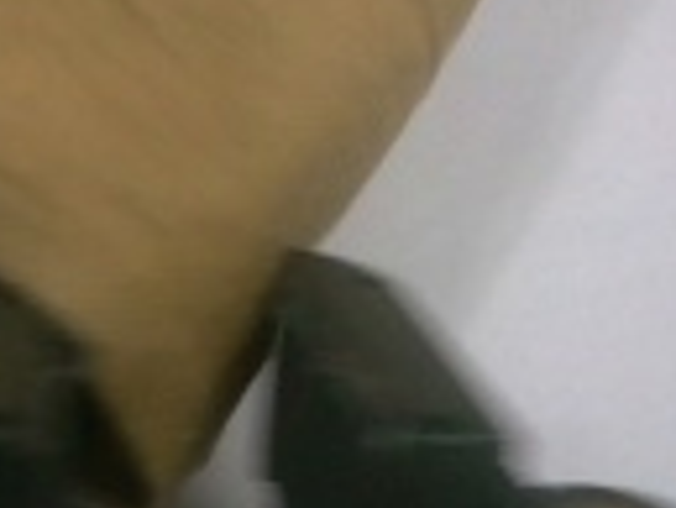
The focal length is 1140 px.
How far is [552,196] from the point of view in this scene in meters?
0.145

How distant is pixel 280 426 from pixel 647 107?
0.080 metres

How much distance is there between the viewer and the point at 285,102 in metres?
0.118

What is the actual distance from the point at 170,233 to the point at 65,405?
0.066 feet

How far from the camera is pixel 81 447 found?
0.302 ft

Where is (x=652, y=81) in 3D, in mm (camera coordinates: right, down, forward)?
(38, -21, 157)

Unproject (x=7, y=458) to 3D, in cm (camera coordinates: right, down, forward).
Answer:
(-2.2, 1.4, 7.2)

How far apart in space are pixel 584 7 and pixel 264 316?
8.0cm

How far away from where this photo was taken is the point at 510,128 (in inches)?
5.89

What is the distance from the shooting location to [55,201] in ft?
0.323

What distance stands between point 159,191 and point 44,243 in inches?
0.50

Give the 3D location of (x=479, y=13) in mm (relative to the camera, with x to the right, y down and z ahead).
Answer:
(17, -31, 159)

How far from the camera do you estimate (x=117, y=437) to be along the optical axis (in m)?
0.093

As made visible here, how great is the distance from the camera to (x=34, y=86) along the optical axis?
0.367 ft

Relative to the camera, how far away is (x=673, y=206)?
147 millimetres

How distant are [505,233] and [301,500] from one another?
0.060m

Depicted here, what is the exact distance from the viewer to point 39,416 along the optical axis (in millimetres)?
77
